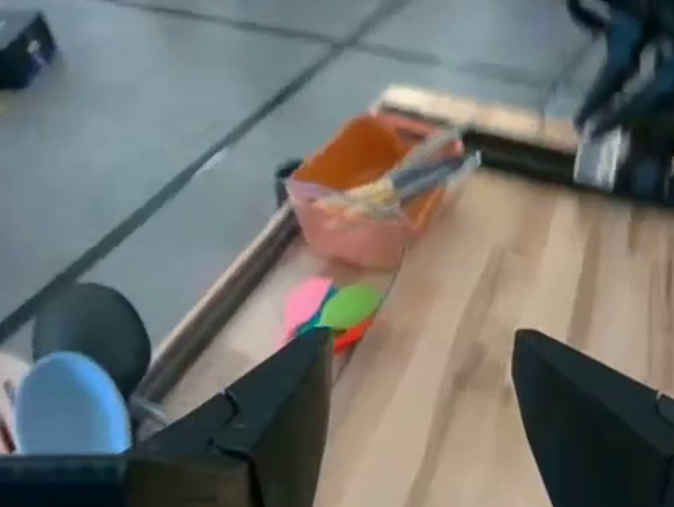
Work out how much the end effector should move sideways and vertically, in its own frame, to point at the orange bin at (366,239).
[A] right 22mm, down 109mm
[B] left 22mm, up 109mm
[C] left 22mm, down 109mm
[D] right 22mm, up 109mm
C
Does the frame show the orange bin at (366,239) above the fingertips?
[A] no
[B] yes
B
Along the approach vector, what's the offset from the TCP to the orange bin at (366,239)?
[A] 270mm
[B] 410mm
B
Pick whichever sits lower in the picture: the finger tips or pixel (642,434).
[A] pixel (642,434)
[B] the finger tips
A
